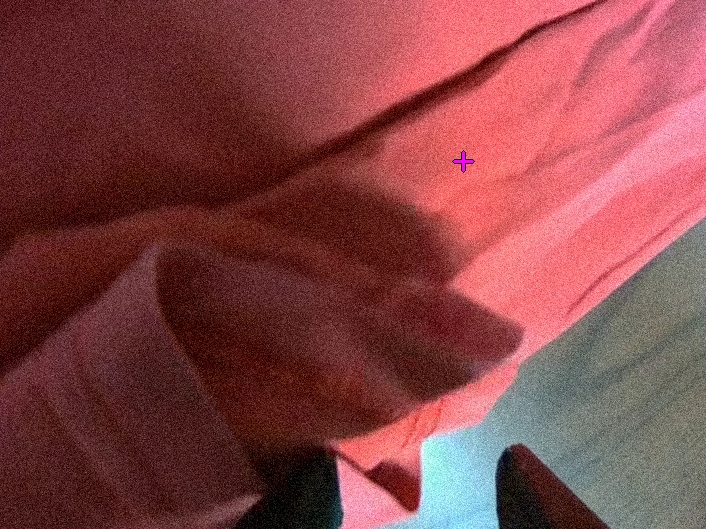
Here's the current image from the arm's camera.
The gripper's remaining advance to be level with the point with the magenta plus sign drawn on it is 0.049 meters.
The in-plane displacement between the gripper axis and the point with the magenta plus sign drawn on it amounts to 0.011 meters right and 0.046 meters up.
